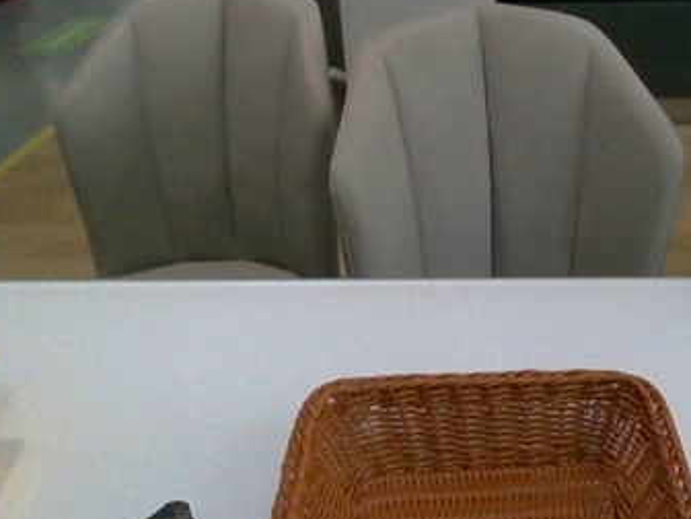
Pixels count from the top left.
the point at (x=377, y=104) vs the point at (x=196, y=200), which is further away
Seen from the camera, of the point at (x=377, y=104) and the point at (x=196, y=200) the further one is the point at (x=196, y=200).
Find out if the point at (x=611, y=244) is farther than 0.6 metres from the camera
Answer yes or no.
yes
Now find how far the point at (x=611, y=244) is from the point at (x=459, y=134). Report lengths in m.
The estimated distance from the point at (x=611, y=244) to the point at (x=459, y=134) is 0.258 metres.
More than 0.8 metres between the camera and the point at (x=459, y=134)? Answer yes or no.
yes
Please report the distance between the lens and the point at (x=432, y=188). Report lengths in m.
The camera depth at the point at (x=432, y=188) is 1.145 metres.
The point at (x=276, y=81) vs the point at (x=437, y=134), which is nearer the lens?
Between the point at (x=437, y=134) and the point at (x=276, y=81), the nearer to the camera turns out to be the point at (x=437, y=134).
